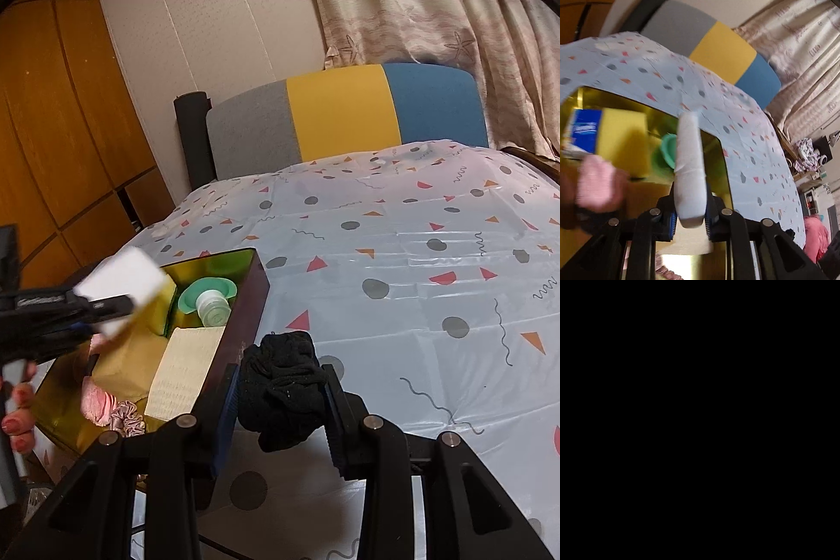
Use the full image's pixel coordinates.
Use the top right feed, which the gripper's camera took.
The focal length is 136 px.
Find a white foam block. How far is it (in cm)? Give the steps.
Location: (690, 172)
Endpoints: (674, 170), (704, 169)
Size in the image = sqrt((704 - 674)**2 + (170 - 169)**2) = 30 px
Actual size ~ 1.8 cm
Distance from the camera = focal length * actual size / size in the image = 136 * 1.8 / 30 = 8.2 cm
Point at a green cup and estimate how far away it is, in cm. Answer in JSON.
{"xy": [666, 150], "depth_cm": 20.5}
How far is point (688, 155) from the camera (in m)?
0.085
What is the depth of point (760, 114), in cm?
70.6
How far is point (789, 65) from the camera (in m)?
0.754
